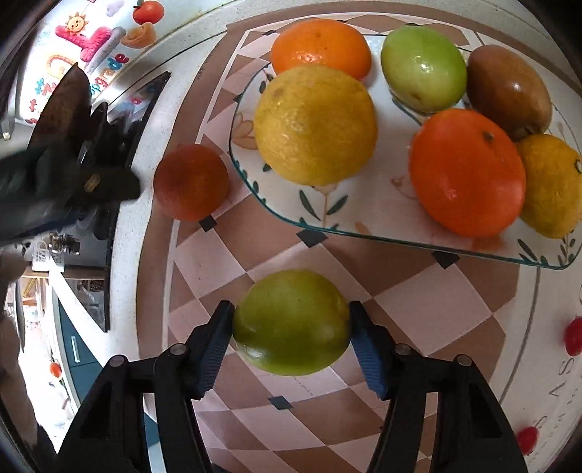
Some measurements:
does the camera sit more than 3.8 centimeters from the point at column 442, row 191
(Y/N) Y.
Which of the point at column 206, row 118 and the plate at column 364, row 222 is at the greater distance from the camera? Tell me briefly. Farther: the point at column 206, row 118
How far back from the lens is the point at column 263, row 239? No need to be exact. Tell me briefly. Roughly 15 centimeters.
How far is the plate at column 364, row 222 to the point at column 213, row 78? No need to be exact. Tell me briefly. Best guess: 23 centimeters.
